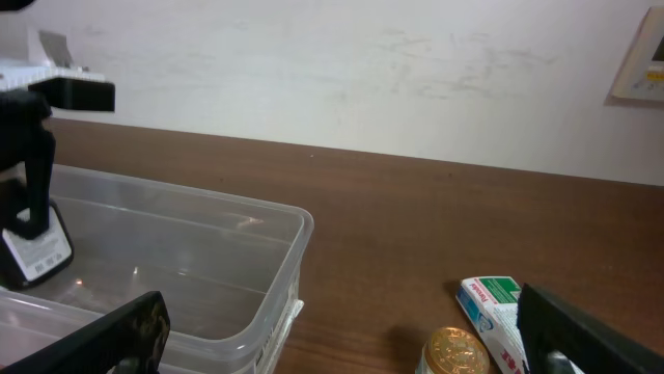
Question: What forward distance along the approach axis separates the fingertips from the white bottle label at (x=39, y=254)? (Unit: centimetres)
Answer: 14 centimetres

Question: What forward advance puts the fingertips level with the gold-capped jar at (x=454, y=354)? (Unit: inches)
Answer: 3 inches

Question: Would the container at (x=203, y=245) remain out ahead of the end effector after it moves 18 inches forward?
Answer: No

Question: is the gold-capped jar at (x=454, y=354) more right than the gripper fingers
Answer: Yes

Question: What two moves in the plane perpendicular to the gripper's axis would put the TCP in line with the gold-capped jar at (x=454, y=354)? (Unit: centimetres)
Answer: Right: 8 centimetres, down: 12 centimetres

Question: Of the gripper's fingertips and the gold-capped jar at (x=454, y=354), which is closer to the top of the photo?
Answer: The gripper's fingertips

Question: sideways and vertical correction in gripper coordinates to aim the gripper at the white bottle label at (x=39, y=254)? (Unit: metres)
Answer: Left: 0.23 metres, down: 0.08 metres

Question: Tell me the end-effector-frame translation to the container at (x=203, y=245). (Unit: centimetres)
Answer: Left: 12 centimetres, down: 11 centimetres, forward: 18 centimetres

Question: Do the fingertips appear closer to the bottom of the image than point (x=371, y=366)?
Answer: No

